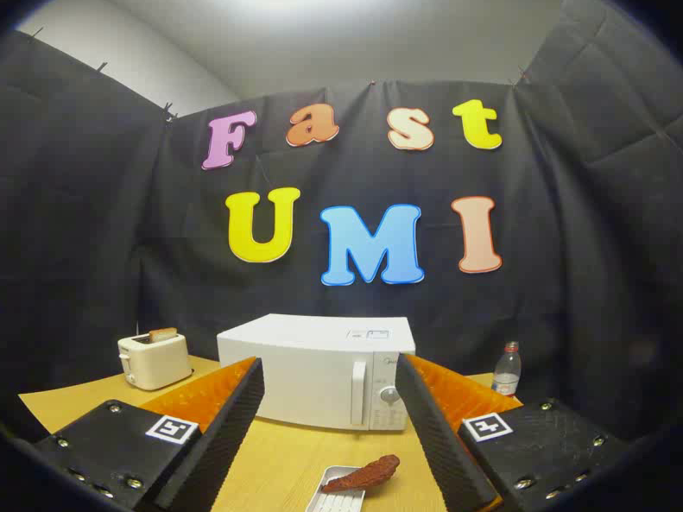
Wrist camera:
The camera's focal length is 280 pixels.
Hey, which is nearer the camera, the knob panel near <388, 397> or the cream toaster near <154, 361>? The knob panel.
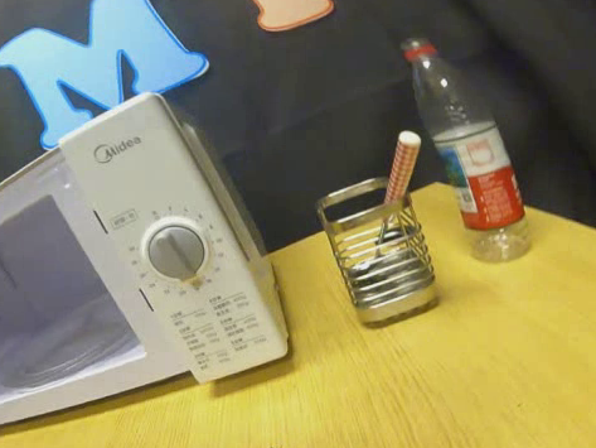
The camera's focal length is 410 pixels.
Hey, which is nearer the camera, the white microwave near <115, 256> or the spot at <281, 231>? The white microwave near <115, 256>.
